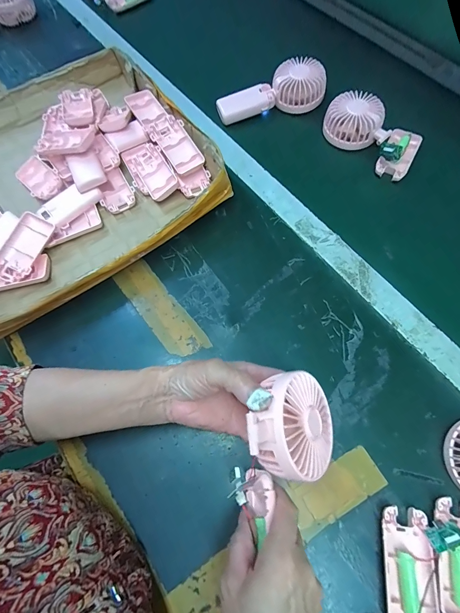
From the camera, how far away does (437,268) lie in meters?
0.43

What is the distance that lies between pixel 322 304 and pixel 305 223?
0.12 metres

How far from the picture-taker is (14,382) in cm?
30.0

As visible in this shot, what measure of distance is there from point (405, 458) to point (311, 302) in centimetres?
20.2

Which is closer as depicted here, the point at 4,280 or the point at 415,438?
the point at 415,438

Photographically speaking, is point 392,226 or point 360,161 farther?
point 360,161

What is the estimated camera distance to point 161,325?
41.1cm

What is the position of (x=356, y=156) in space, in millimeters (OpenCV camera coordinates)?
(205, -243, 519)

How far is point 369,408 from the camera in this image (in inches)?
14.39

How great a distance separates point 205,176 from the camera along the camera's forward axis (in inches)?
18.86

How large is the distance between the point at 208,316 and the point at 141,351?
9.5 cm

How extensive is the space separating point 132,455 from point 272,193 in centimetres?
39.6

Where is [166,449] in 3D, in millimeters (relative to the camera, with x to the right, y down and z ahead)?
(-71, 159, 357)

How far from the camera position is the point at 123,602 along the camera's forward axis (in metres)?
0.23

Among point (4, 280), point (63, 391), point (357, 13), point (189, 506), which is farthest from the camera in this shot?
point (357, 13)

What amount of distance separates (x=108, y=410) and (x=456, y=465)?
1.142 feet

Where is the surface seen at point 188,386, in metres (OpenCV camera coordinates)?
(-0.037, 0.072, 0.285)

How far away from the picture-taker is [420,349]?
38.3 cm

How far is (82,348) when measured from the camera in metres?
0.41

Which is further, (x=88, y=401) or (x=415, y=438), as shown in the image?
(x=415, y=438)

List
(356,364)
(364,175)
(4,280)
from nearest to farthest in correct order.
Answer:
(356,364)
(4,280)
(364,175)

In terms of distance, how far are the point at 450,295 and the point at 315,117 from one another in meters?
0.36

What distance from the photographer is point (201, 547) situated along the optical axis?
1.052ft
